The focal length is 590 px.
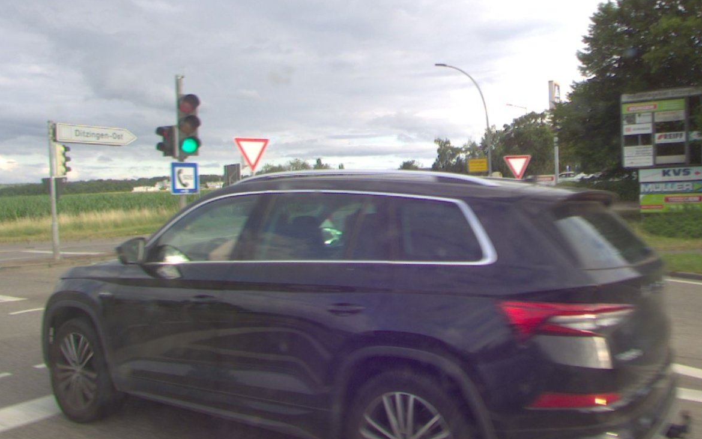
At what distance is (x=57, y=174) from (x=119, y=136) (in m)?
2.21

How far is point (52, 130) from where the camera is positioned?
17.6m

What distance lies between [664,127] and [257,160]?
76.9 ft

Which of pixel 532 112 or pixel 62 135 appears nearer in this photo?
pixel 62 135

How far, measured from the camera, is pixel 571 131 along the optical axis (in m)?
25.1

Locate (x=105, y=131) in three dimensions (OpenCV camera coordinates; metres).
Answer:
(-7.31, -2.58, 18.80)

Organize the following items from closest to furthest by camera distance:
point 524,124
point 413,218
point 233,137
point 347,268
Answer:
point 413,218 → point 347,268 → point 233,137 → point 524,124

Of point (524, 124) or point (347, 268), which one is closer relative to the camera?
point (347, 268)

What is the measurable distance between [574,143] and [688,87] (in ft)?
20.2

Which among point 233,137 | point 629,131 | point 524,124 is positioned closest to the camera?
point 233,137

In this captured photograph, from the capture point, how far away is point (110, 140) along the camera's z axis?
1893 cm

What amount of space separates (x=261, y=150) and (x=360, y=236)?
10.9m

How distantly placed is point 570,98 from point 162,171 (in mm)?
19609

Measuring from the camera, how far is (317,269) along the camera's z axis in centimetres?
305

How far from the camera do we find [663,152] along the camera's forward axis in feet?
80.9

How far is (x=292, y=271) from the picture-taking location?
3.12 m

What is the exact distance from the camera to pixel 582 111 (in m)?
24.2

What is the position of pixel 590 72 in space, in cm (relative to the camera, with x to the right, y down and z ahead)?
(1035, -612, 2428)

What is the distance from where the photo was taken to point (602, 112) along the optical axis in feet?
78.8

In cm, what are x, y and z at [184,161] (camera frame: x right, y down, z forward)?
(-317, -109, 1183)

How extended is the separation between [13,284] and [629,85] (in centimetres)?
2148

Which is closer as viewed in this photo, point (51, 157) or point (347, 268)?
point (347, 268)

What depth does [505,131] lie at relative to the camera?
52605mm
